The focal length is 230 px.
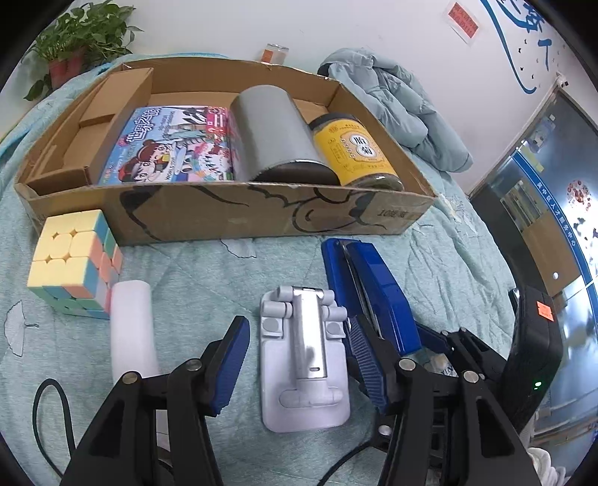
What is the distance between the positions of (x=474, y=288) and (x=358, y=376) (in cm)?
28.0

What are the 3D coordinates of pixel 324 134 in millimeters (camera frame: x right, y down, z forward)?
(27, -131, 217)

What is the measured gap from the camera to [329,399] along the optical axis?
13.6 cm

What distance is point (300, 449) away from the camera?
124mm

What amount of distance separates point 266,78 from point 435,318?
19.33 inches

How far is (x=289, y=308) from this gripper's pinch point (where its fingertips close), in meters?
0.04

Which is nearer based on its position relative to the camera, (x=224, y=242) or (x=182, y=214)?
(x=182, y=214)

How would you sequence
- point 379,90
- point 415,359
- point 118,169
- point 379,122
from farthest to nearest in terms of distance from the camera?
1. point 379,90
2. point 379,122
3. point 415,359
4. point 118,169

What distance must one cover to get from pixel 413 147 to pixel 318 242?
1.650 ft

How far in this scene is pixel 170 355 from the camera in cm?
13.2

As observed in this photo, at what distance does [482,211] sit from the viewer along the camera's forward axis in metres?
1.86

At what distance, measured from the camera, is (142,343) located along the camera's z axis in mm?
113

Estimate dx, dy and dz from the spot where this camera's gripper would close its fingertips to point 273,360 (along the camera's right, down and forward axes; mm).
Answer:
(-18, 37, 19)

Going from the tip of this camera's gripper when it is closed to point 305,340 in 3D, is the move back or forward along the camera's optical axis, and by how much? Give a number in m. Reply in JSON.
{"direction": "forward", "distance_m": 0.024}

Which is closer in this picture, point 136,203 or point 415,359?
point 136,203

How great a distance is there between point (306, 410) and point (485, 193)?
269.9cm

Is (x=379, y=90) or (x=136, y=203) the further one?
(x=379, y=90)

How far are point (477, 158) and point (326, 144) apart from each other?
2.11 meters

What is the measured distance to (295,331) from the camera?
16.0 cm

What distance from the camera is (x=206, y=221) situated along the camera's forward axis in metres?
0.17

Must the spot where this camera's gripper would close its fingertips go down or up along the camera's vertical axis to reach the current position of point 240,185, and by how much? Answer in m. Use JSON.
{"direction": "up", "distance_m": 0.084}

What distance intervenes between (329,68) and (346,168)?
1.581 ft

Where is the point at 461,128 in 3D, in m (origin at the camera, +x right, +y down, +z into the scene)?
(1.148, -0.924, 1.132)

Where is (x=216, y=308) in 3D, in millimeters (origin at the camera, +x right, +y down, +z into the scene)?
(-62, 38, 163)

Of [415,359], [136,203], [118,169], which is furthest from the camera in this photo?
[415,359]

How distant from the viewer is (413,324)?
0.16 m

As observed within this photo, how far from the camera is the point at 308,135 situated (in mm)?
183
